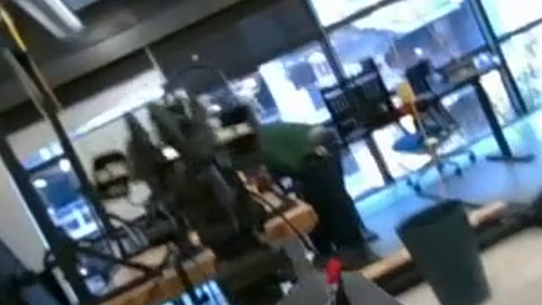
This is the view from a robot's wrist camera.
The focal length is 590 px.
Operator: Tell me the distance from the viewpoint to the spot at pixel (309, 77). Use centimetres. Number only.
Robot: 458.0
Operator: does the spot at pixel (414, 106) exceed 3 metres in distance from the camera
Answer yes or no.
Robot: yes
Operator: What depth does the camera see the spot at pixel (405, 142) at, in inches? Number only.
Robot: 171.1
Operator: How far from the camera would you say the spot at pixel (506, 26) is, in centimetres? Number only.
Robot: 461.4
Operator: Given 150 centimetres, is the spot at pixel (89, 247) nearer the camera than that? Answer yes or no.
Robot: no
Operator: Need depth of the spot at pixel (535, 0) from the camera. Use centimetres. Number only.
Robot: 462.0
